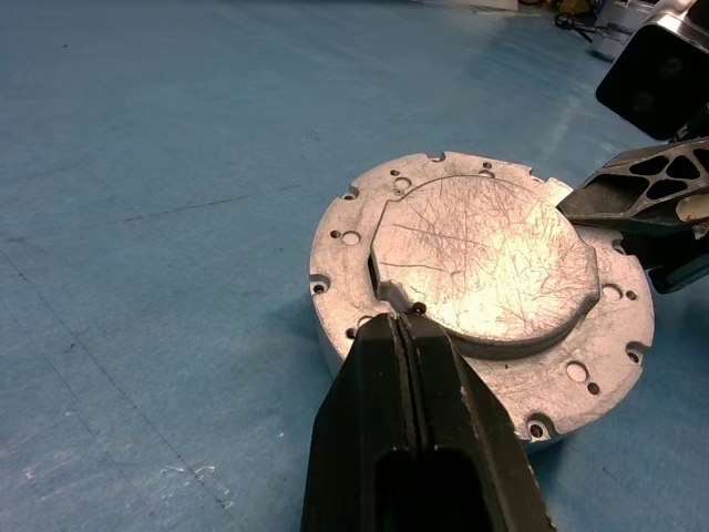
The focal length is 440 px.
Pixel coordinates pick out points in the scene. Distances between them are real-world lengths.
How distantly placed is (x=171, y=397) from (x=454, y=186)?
0.101 m

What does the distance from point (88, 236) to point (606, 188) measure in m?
0.179

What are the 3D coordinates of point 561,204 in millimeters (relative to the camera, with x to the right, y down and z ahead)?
(66, -22, 138)

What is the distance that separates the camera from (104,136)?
0.659ft

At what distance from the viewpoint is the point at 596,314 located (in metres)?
0.116

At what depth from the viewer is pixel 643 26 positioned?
159 millimetres

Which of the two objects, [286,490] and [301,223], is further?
[301,223]

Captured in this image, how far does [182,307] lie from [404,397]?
0.306 ft

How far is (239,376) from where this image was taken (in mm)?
125

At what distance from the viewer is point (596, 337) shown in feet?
0.366

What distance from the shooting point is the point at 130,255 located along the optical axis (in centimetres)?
14.9

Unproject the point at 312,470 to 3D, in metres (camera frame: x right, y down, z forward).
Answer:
(-0.006, 0.029, 0.063)

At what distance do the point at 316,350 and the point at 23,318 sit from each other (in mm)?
84

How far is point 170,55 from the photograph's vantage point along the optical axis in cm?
29.2

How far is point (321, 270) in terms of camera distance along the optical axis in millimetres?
116

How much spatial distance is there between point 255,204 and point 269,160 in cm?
4.0

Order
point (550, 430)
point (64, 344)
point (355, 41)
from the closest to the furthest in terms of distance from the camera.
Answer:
point (550, 430), point (64, 344), point (355, 41)

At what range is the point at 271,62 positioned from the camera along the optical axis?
327 mm

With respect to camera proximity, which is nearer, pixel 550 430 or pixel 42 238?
pixel 550 430

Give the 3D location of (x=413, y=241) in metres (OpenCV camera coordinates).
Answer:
(0.016, -0.009, 0.120)

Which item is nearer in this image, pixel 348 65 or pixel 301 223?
pixel 301 223

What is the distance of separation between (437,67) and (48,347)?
0.419 meters

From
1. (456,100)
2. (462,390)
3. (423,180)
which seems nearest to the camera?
(462,390)
